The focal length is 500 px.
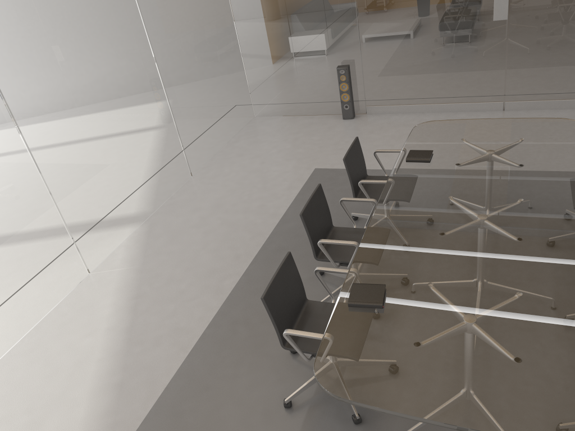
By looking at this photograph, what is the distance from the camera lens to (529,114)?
19.2 ft

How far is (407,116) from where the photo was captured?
255 inches

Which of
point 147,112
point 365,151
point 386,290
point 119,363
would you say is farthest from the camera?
point 365,151

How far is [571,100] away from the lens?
5.74m

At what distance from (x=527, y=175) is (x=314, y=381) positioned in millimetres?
1987

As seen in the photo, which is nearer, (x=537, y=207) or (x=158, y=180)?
(x=537, y=207)

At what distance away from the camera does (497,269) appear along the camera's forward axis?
8.74ft

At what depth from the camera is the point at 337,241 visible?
3270 mm

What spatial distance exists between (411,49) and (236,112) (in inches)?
97.1

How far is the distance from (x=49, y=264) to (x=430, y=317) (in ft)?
10.7

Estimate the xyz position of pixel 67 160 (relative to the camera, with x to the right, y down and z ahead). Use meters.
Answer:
(-1.92, -0.48, 4.34)

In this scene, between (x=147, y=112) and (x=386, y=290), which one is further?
(x=147, y=112)

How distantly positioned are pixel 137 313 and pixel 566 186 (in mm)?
3276

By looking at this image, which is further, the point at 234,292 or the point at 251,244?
the point at 251,244

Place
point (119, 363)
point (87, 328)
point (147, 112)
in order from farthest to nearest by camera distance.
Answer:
1. point (147, 112)
2. point (87, 328)
3. point (119, 363)

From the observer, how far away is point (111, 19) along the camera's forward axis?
4.72 meters

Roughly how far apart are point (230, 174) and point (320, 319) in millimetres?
3265

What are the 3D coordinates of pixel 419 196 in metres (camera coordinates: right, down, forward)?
(0.90, -0.13, 3.41)

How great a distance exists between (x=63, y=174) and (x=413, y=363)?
3410 millimetres

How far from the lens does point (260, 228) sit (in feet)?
15.7

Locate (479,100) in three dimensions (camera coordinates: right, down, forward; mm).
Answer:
(2361, -1414, 6130)

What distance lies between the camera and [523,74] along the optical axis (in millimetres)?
5786

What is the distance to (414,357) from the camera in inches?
89.3
